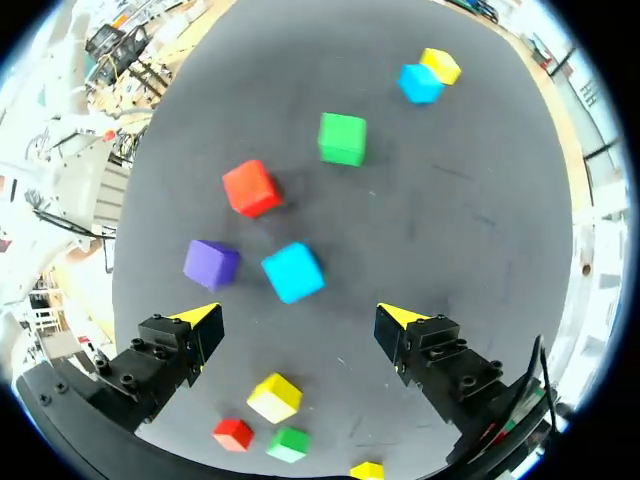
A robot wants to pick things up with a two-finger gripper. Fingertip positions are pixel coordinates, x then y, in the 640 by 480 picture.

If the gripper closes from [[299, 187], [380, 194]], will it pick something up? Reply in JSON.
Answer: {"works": false, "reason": "misses"}

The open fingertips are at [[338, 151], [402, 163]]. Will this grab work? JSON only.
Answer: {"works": false, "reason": "finger_hits_object"}

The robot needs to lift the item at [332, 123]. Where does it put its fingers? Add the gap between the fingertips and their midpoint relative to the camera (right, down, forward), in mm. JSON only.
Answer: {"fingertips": [[310, 142], [374, 149]], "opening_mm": 53, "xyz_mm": [29, -71, 159]}

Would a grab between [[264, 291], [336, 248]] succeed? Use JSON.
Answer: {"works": true}

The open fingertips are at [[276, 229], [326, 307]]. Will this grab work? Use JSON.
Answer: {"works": true}

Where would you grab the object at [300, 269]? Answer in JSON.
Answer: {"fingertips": [[269, 286], [330, 253]]}

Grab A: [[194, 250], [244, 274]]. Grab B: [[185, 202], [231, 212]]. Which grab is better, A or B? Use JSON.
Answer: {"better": "A", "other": "misses"}

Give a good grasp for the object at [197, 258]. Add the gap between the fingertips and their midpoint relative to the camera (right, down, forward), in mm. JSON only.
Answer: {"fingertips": [[204, 297], [234, 224]], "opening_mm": 70, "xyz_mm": [-74, 25, 165]}

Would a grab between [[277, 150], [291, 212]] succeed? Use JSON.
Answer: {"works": false, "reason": "slips"}

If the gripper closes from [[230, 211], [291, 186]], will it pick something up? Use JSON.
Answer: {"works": true}

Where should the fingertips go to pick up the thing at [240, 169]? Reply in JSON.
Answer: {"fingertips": [[230, 207], [286, 177]]}

